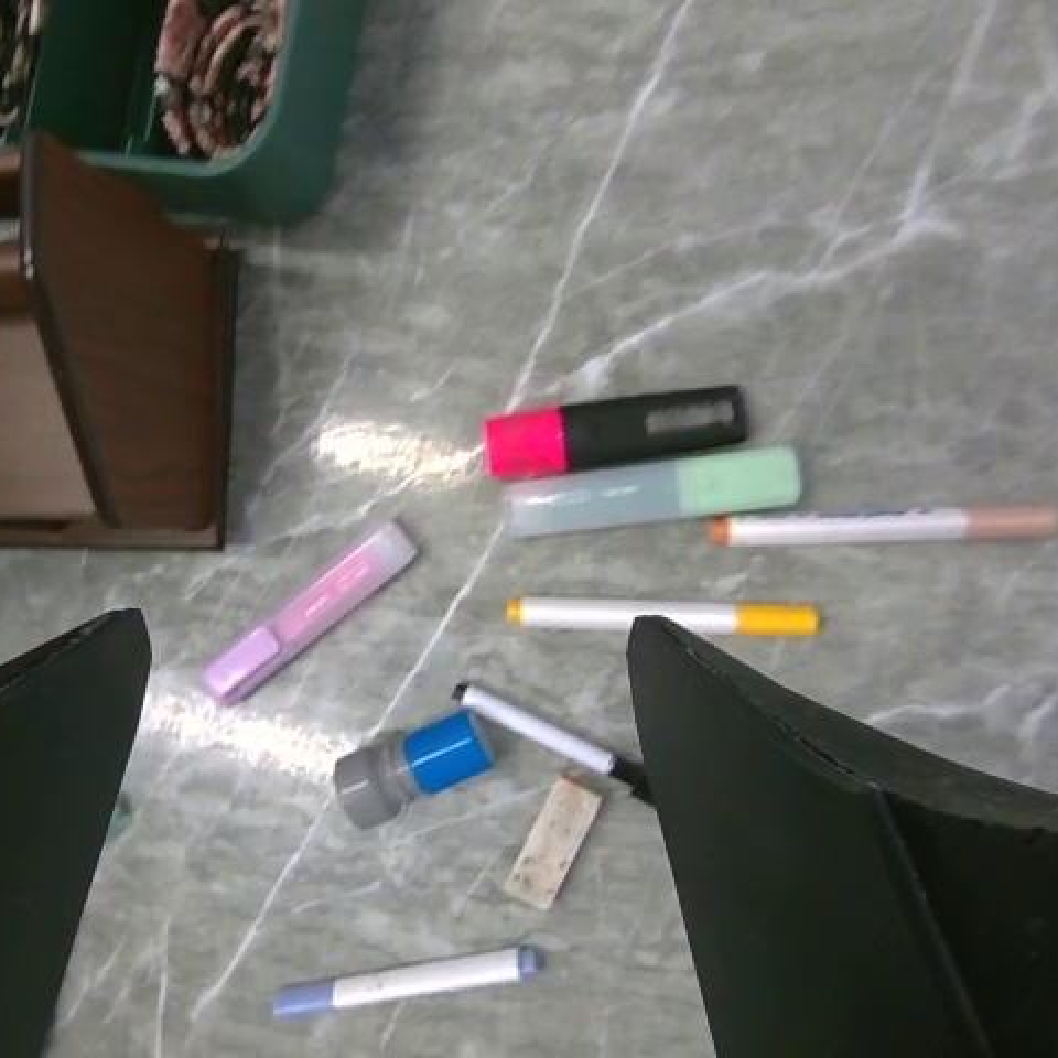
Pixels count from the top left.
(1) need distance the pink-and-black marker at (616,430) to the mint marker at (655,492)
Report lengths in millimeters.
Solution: ~30 mm
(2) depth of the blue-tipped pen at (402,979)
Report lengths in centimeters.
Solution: ~37.9 cm
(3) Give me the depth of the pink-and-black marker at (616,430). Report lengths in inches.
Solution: ~13.9 in
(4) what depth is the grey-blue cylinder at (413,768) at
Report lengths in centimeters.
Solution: ~35.8 cm
